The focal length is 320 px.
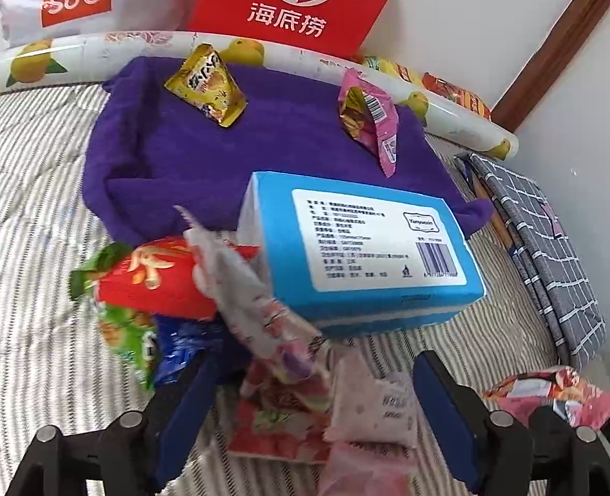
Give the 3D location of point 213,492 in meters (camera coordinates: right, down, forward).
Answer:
(-0.048, 0.122, 0.122)

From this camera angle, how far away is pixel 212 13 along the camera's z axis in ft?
0.967

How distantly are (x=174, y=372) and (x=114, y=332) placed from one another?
0.118 ft

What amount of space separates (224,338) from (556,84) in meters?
0.838

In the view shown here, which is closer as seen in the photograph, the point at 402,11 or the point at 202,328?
the point at 202,328

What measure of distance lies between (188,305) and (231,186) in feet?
0.361

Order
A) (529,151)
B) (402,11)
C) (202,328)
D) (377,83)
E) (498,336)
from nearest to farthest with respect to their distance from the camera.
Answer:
(202,328) → (498,336) → (377,83) → (402,11) → (529,151)

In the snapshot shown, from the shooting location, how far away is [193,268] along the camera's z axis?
0.114m

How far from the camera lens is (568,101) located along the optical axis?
1.576 ft

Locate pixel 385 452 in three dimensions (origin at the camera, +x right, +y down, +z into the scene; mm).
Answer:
(47, 120, 156)

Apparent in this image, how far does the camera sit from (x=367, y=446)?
5.89 inches

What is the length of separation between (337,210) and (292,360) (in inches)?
3.87

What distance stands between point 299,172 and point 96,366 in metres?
0.224

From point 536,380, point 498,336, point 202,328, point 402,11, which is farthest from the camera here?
point 402,11

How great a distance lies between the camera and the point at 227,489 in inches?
4.92

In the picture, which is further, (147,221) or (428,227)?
(428,227)

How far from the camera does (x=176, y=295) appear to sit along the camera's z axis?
10.8 cm

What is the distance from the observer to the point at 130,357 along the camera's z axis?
0.135 m

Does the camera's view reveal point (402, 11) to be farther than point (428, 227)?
Yes

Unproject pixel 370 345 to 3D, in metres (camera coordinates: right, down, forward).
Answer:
(0.045, 0.067, 0.209)

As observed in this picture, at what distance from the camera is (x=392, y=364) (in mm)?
204

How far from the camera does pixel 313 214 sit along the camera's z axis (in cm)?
17.4

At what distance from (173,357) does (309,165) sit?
0.219 meters
